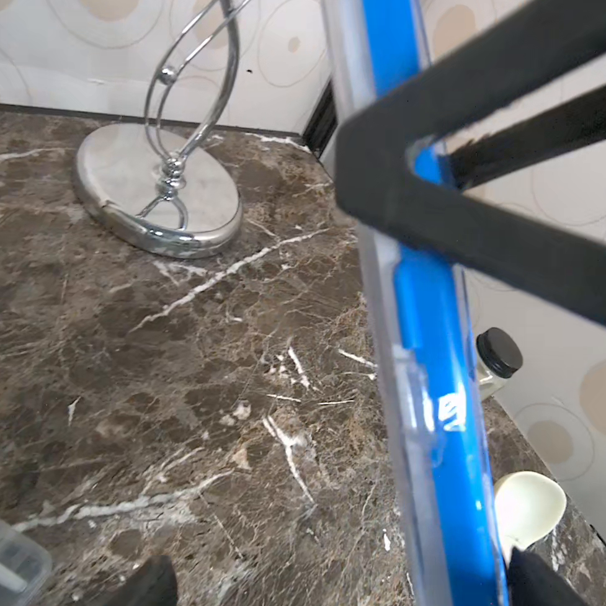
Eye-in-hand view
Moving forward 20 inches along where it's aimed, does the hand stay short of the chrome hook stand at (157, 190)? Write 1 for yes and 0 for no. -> 0
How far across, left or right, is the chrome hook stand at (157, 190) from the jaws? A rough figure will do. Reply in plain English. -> Roughly 6 inches to the left for the chrome hook stand at (157, 190).
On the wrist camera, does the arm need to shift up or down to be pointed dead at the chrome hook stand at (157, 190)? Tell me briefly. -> In the picture, up.
